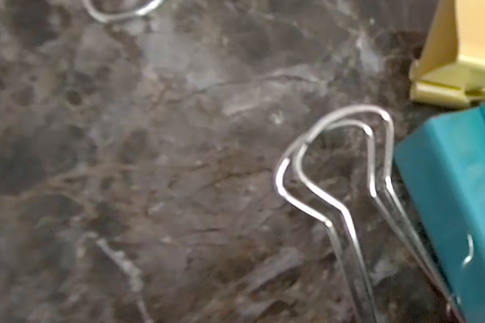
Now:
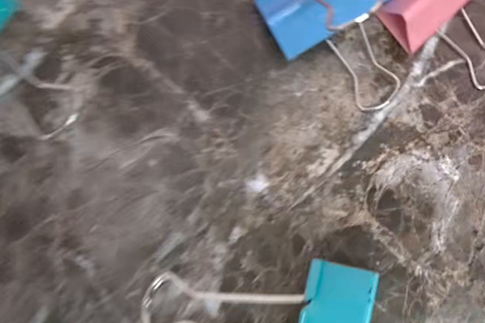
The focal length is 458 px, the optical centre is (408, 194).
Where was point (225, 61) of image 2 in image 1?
out of view
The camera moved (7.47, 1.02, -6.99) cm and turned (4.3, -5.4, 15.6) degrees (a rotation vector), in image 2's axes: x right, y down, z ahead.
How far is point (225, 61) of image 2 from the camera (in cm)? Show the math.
Same point in image 1: out of view, so can't triangulate
Depth by eye ≈ 17.9 cm
